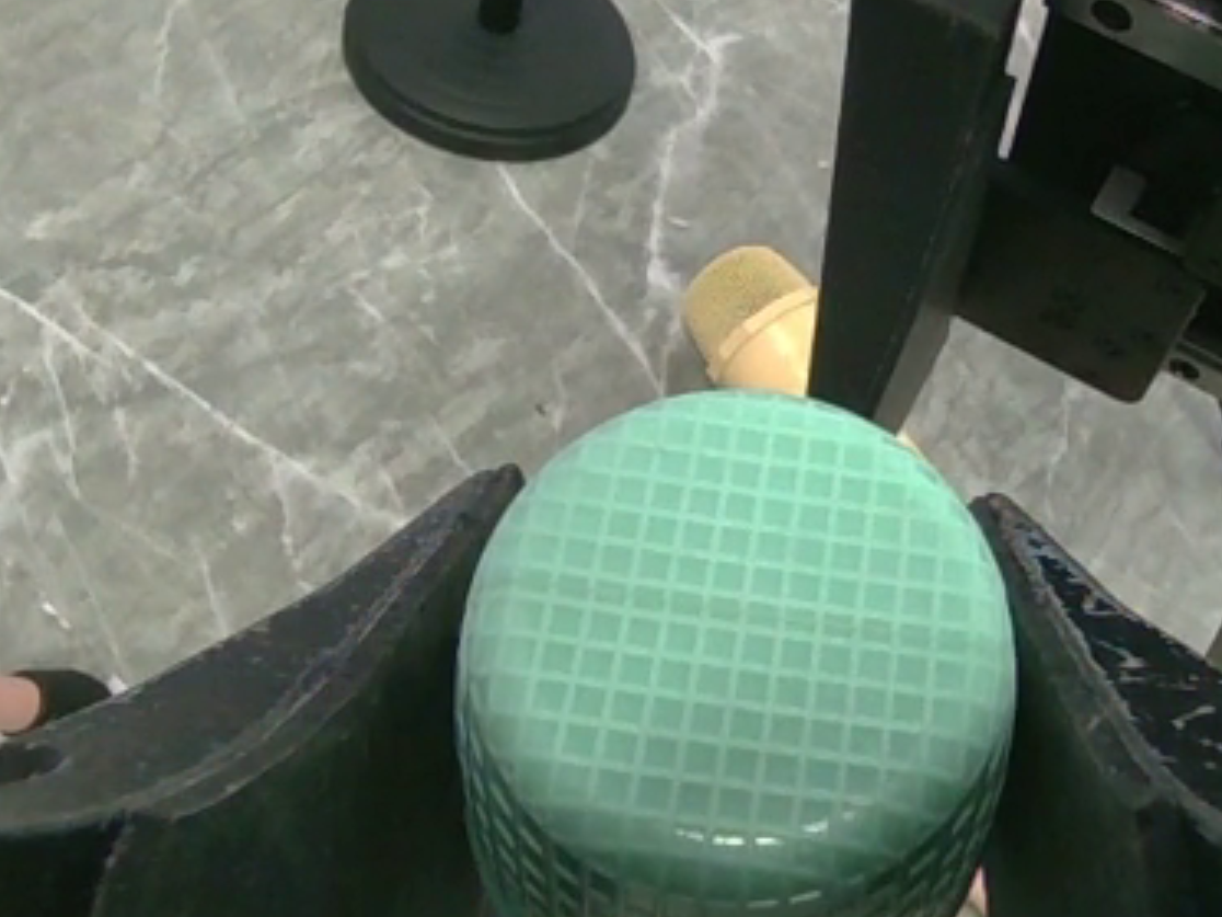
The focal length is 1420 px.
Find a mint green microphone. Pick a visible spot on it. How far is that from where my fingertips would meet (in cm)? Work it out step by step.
Where the fingertips would meet: pixel (749, 517), depth: about 14.9 cm
Mint green microphone: pixel (737, 639), depth: about 11.0 cm
Forward = object depth - fingertip depth = 11.0 - 14.9 = -3.9 cm
Right of the fingertips: about 0.1 cm
Down from the fingertips: about 0.5 cm
Distance = sqrt(forward^2 + right^2 + down^2) = sqrt((-3.9)^2 + 0.1^2 + 0.5^2) = 3.9 cm
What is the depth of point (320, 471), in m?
0.45
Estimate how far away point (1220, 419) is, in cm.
57.8
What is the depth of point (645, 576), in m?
0.11
